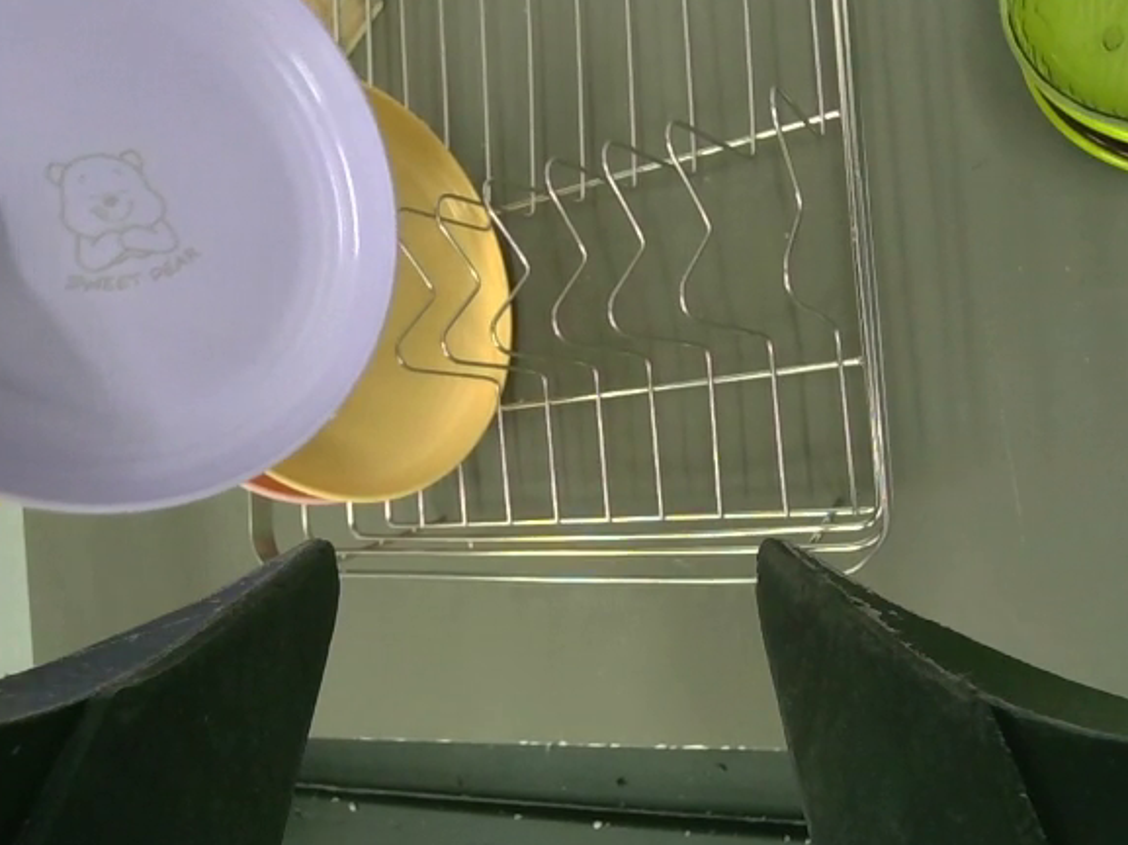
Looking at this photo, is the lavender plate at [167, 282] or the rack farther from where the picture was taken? rack
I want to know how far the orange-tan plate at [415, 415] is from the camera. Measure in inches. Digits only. 15.2
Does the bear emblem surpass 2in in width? nope
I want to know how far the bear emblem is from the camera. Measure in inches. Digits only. 10.1
